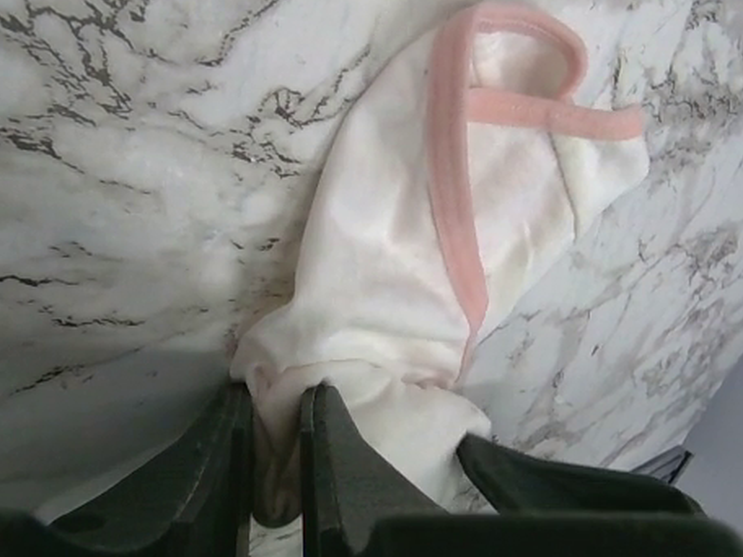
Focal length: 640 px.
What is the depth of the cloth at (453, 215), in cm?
15.5
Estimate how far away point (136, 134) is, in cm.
10.3
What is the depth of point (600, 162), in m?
0.178
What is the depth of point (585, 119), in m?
0.168
